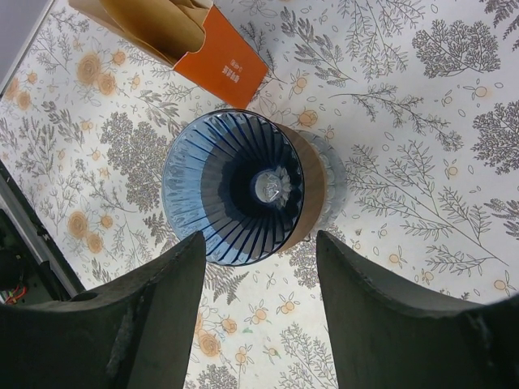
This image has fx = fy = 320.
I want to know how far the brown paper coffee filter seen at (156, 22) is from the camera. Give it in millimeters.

260 mm

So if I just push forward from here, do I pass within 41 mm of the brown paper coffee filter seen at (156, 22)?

no

